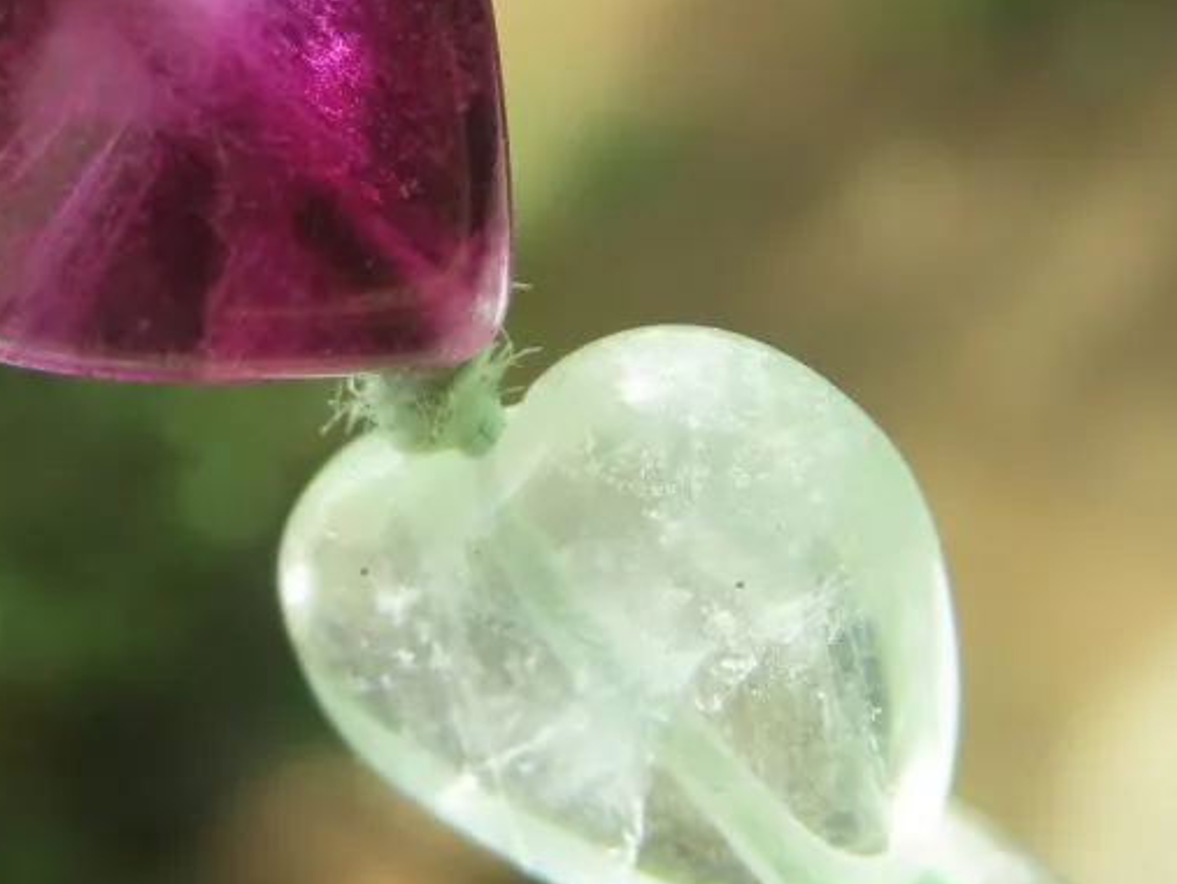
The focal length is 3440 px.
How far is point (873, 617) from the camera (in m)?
0.053
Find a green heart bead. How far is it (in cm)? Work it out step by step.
Location: (652, 645)
Edges: (336, 461), (938, 810)
Size in pixels = √((938 − 336)² + (810 − 461)²) = 696 px
Actual size ≈ 1.1 cm
Depth = focal length × actual size ÷ size in pixels = 3440 × 1.1 ÷ 696 = 5.4 cm
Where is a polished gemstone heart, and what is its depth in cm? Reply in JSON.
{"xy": [173, 61], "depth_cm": 4.9}
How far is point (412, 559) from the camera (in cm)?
5.3
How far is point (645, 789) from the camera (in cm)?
5.3
